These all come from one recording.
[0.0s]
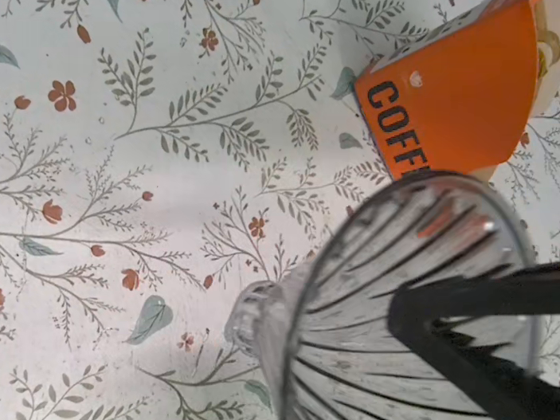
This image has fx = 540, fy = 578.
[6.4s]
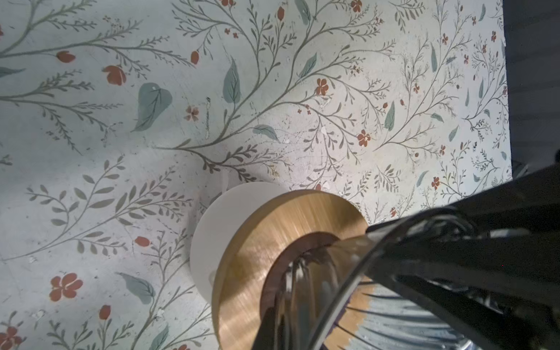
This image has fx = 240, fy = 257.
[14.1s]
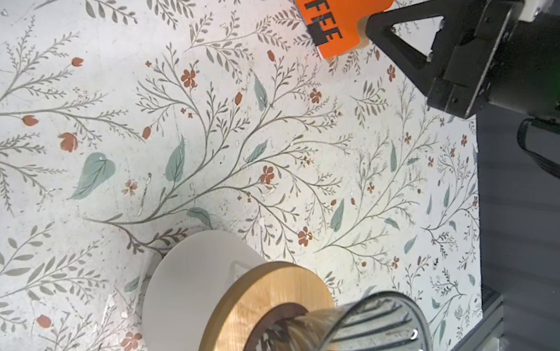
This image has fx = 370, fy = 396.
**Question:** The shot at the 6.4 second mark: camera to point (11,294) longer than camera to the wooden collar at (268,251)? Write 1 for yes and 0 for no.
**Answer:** 1

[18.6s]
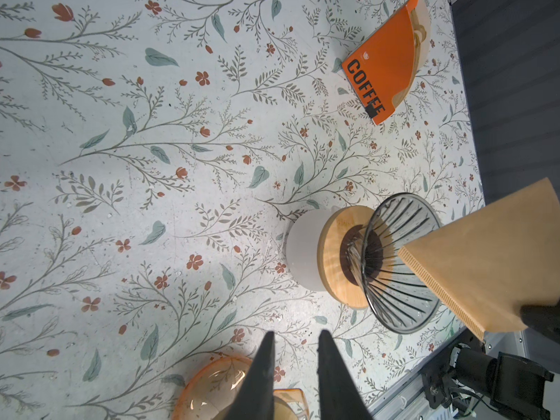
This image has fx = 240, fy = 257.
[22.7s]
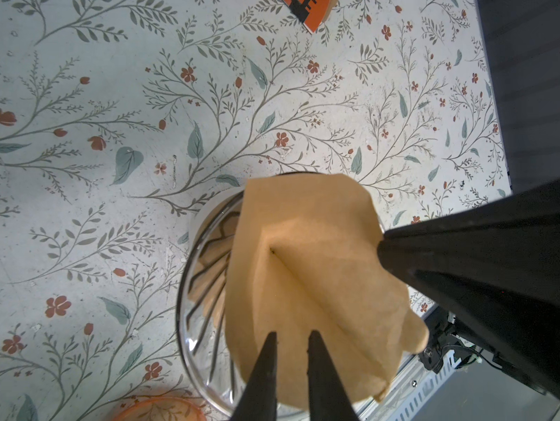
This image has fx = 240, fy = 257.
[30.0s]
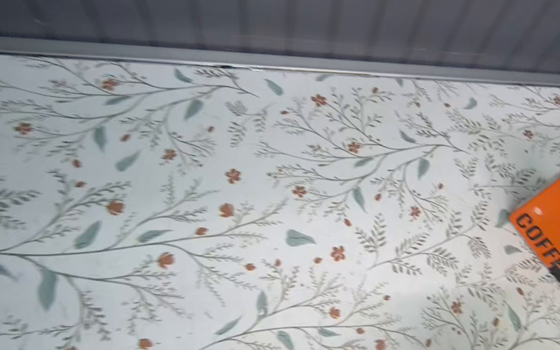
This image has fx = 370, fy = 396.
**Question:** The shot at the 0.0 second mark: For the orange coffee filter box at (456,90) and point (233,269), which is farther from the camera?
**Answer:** The orange coffee filter box at (456,90)

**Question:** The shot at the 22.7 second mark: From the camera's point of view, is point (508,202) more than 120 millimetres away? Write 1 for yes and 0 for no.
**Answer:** 0

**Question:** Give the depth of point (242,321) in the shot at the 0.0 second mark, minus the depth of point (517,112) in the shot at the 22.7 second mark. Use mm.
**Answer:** -104 millimetres

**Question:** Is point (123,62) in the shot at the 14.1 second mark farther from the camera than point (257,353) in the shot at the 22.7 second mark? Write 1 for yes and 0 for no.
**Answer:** 1

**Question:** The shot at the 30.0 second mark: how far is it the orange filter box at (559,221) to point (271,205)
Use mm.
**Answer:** 319 millimetres

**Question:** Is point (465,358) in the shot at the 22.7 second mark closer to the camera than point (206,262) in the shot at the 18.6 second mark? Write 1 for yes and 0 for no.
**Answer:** 0

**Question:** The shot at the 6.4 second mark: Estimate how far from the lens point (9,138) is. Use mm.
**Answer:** 139 millimetres

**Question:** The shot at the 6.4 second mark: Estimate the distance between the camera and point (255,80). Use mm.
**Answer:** 206 millimetres

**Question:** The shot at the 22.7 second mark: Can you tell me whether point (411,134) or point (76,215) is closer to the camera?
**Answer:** Point (76,215)

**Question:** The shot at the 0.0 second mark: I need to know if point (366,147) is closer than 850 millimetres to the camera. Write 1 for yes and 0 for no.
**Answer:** 1

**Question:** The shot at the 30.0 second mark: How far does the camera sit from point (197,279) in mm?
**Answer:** 387 millimetres

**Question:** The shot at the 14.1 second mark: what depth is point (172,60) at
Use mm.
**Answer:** 260 millimetres

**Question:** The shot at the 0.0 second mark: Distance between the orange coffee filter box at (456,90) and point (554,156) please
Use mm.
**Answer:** 254 millimetres

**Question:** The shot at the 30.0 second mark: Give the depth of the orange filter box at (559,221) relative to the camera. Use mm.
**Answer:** 352 millimetres

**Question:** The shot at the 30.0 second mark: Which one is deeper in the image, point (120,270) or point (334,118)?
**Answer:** Point (334,118)

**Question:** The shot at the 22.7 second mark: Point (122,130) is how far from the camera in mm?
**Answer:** 213 millimetres

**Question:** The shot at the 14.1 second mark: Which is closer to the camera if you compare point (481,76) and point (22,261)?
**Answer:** Point (22,261)

